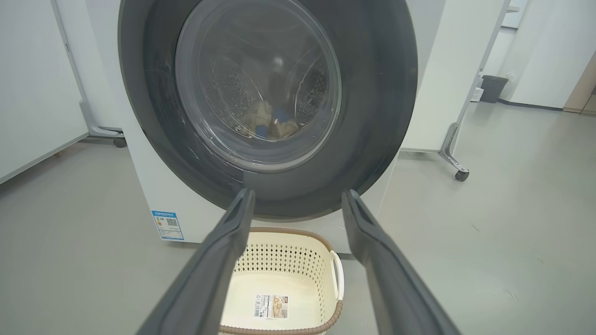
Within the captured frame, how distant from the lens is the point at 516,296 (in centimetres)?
57.7

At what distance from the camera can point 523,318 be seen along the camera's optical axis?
20.64 inches

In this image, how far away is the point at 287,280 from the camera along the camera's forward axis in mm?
578

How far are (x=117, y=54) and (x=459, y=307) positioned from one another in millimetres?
916

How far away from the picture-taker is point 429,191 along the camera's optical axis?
38.73 inches

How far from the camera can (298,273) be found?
0.585m

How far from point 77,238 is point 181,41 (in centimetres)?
69.1

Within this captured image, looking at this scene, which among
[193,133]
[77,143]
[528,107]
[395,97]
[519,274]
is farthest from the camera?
[528,107]

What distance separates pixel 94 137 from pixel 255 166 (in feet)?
4.108

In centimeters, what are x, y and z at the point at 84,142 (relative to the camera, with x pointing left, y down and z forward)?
(115.4, -10.6, 119.0)

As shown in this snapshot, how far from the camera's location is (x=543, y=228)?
81.7 cm

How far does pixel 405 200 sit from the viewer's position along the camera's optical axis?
0.917 m

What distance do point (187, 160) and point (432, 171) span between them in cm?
113.5

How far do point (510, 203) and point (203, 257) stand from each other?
129.3 cm

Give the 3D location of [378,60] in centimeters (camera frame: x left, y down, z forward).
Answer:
(-10.5, -13.1, 29.2)

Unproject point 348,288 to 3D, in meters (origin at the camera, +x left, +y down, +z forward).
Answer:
(-0.130, 0.325, 0.577)

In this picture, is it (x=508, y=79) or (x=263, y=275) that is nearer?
(x=263, y=275)

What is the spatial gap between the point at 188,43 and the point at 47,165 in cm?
113.0

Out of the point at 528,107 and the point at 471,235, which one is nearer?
the point at 471,235

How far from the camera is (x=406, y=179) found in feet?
3.478

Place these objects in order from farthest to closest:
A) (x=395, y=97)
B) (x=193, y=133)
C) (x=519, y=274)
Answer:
(x=519, y=274) > (x=193, y=133) > (x=395, y=97)

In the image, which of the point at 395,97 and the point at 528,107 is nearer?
the point at 395,97

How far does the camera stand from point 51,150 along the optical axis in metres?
0.934
